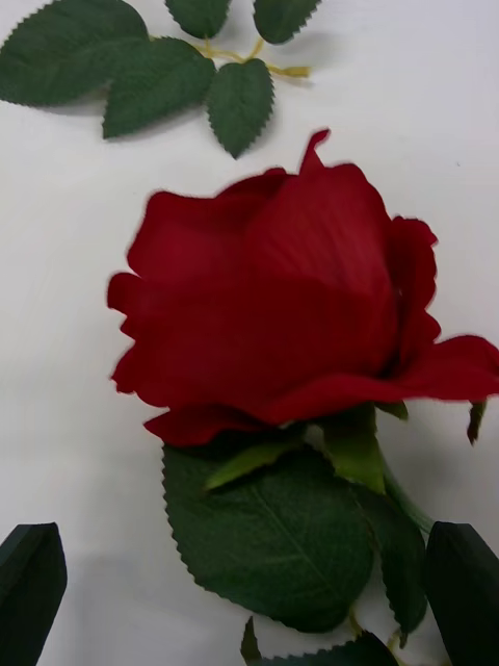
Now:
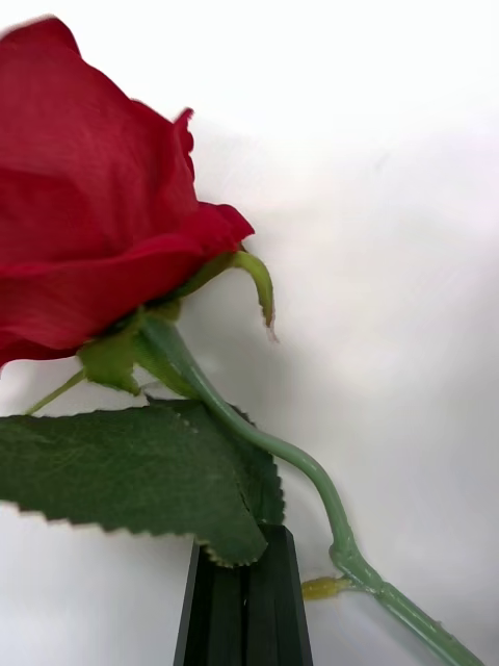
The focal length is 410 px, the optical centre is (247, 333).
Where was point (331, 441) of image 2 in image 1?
out of view
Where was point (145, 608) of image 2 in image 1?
out of view
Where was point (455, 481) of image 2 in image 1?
out of view
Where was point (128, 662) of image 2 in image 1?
out of view
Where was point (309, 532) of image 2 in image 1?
out of view
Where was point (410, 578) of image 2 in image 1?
out of view
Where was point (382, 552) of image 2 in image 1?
out of view
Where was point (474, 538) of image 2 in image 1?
out of view
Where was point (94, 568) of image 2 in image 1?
out of view
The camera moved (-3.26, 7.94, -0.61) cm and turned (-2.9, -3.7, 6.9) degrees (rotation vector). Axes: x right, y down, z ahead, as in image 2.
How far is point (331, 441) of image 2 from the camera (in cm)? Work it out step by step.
Same point in image 1: out of view, so can't triangulate
Depth by eye: about 11.5 cm
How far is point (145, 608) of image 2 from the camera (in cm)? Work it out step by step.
Same point in image 1: out of view, so can't triangulate
Depth by eye: about 10.7 cm
